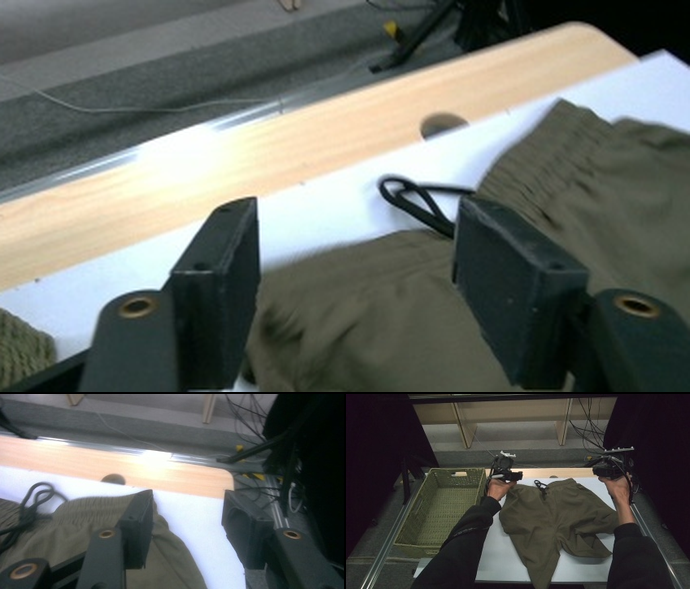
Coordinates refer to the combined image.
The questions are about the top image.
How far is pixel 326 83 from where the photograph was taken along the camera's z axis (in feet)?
4.610

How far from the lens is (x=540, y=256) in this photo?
2.93 inches

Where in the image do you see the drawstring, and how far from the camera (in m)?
(418, 200), 0.328 m

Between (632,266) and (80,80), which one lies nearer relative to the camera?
(632,266)

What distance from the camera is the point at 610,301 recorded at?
67mm

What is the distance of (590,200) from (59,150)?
1.351m

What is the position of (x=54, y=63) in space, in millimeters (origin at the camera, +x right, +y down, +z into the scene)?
(-1008, -459, 1403)

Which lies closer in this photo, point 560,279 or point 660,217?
point 560,279

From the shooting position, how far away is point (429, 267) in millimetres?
281

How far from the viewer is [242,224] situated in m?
0.087

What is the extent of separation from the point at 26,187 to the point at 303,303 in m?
1.202

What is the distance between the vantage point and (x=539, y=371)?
7.4 centimetres

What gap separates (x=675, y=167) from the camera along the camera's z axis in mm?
345

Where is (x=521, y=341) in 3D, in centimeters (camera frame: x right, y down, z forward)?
(3.1, 2.5, 7.5)

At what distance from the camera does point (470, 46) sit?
150.1 cm

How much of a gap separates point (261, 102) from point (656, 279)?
122.1 cm

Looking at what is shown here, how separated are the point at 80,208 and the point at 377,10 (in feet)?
5.066

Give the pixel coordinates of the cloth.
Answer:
(378, 336)

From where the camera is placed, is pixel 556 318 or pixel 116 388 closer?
pixel 116 388
